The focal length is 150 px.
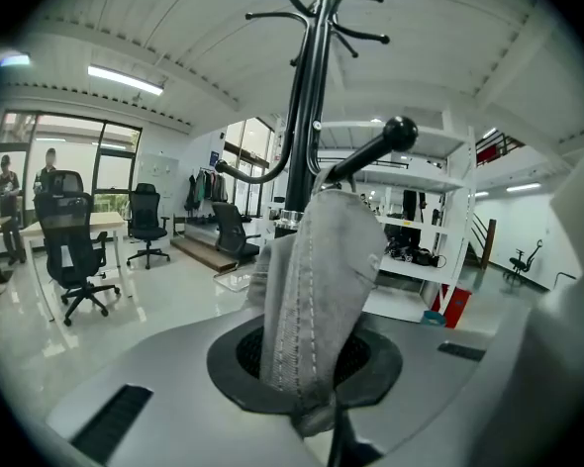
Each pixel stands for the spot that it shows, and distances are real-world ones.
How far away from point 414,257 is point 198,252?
2.918 meters

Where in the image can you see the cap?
(312, 286)

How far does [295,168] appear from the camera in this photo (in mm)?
171

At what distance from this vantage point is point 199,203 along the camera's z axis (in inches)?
142.04

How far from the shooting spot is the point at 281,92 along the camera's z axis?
1.821 meters

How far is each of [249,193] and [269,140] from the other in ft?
8.011

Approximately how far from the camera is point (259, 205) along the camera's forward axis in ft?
20.045

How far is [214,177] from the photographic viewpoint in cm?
380.4

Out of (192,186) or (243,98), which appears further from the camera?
(192,186)

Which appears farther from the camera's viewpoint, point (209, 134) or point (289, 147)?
point (209, 134)

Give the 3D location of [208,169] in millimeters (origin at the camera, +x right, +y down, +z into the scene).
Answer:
(-2422, -1826, 3821)

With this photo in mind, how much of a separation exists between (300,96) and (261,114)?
9.497 feet

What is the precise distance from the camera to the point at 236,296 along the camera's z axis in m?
1.498

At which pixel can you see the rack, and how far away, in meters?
(305, 128), 0.159 meters

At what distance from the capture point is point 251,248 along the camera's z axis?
1707mm

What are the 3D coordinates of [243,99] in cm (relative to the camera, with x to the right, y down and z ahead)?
(-91.1, -240.6, 208.2)

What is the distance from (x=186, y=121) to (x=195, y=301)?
154.66 inches

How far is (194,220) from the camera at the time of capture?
365.6 centimetres
